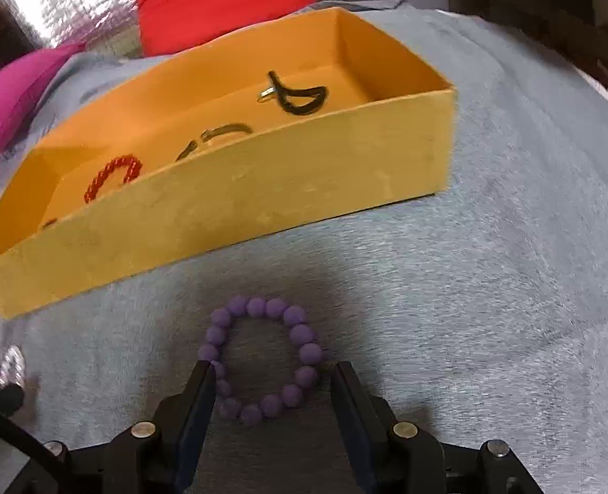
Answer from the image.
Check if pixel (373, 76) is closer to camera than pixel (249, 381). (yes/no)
no
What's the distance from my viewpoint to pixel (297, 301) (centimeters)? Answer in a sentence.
The distance between the lens and pixel (297, 301) is 14.7 cm.
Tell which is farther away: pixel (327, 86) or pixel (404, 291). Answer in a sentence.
Of pixel (327, 86) and pixel (404, 291), the more distant from the viewpoint is pixel (327, 86).
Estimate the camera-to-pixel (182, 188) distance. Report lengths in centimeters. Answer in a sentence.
The distance from the camera to pixel (182, 188) is 13.4 cm.
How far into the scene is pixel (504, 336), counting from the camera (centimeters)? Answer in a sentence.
The range from the camera to pixel (504, 336) is 11.7 cm.
